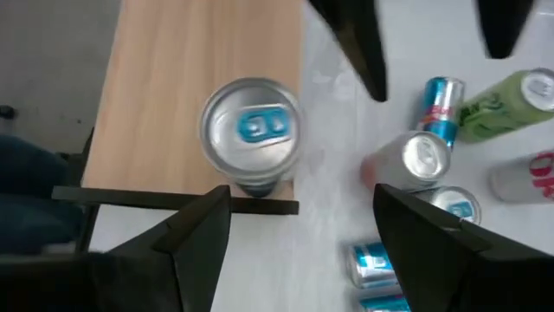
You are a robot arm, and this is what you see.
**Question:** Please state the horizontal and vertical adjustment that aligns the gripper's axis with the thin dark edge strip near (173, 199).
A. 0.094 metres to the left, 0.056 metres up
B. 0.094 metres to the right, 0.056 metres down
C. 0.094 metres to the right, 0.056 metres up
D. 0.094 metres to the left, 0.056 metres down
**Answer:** D

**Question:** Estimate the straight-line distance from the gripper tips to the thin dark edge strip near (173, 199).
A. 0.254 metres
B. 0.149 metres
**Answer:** B

